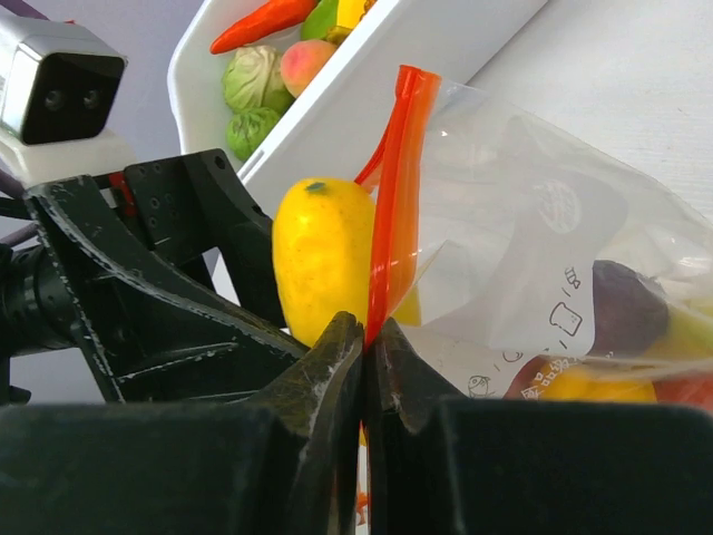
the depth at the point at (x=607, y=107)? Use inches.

14.2 in

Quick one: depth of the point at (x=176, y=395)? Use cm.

19.7 cm

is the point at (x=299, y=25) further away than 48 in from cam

No

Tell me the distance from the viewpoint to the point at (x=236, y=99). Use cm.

60.8 cm

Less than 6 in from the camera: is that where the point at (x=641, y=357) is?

No

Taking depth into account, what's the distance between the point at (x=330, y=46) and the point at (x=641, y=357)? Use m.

0.473 m

